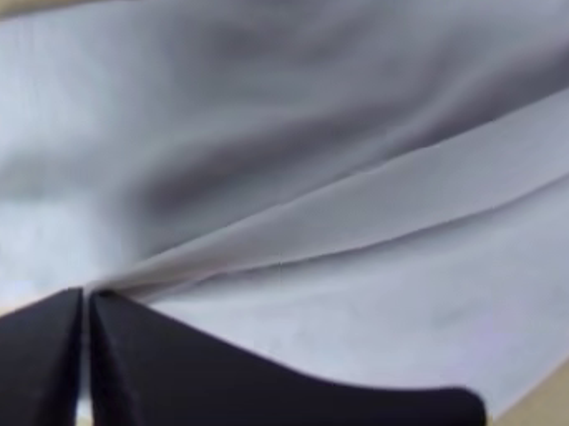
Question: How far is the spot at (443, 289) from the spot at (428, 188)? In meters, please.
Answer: Roughly 0.042 m

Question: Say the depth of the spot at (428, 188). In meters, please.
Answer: Roughly 0.221 m

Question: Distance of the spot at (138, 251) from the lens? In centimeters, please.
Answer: Roughly 19.3 cm

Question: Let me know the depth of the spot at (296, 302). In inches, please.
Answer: Roughly 7.8 in

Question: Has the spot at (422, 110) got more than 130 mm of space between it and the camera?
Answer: Yes

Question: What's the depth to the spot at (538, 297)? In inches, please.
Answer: Roughly 10.0 in

